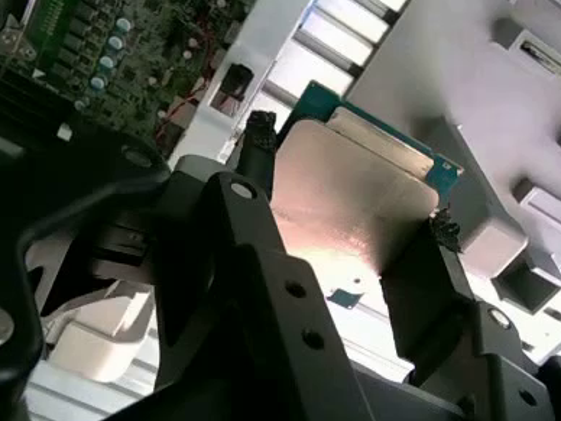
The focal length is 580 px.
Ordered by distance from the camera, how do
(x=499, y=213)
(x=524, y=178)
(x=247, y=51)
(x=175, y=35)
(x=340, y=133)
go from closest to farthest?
1. (x=340, y=133)
2. (x=247, y=51)
3. (x=499, y=213)
4. (x=175, y=35)
5. (x=524, y=178)

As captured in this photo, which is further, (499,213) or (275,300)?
(499,213)

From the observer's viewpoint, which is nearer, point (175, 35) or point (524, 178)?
point (175, 35)

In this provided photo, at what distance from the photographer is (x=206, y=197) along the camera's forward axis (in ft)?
0.36

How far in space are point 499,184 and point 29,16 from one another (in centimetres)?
32.7

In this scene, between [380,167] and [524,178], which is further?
[524,178]

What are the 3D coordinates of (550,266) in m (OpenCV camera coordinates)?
(0.199, 0.041, 0.414)

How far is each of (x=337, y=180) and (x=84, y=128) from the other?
11.07 inches

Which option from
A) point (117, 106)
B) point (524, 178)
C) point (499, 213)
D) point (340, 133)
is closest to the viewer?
point (340, 133)

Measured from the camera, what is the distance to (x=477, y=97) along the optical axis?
0.38 meters

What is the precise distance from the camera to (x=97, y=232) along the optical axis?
101mm

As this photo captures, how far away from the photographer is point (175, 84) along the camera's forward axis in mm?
366

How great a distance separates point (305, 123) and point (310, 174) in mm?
13

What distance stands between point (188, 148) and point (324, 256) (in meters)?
0.10

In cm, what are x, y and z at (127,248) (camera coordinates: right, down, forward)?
(-2.7, 0.7, 10.4)

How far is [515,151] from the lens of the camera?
15.63 inches

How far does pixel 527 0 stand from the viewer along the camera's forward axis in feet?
1.15

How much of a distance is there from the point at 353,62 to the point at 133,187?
305 mm

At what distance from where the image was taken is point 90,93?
37.2cm

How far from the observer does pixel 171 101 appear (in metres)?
0.37

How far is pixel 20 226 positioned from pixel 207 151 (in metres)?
0.15

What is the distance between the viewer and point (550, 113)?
0.38 meters

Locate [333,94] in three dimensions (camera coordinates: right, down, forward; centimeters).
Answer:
(1.2, -2.7, 13.4)
